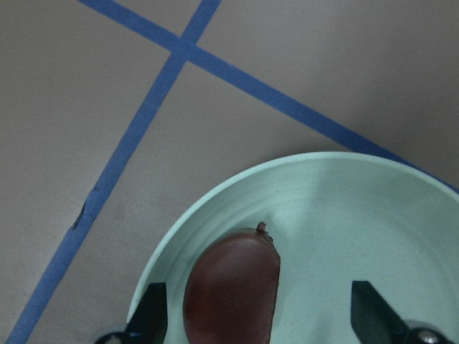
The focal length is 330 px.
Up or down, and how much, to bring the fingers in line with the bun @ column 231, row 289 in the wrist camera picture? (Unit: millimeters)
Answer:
up 9 millimetres
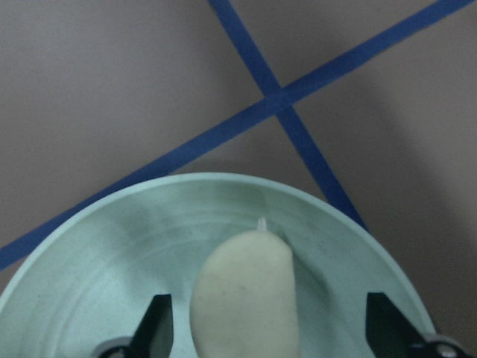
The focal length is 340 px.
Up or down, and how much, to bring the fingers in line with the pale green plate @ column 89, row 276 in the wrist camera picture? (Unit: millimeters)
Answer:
up 12 millimetres
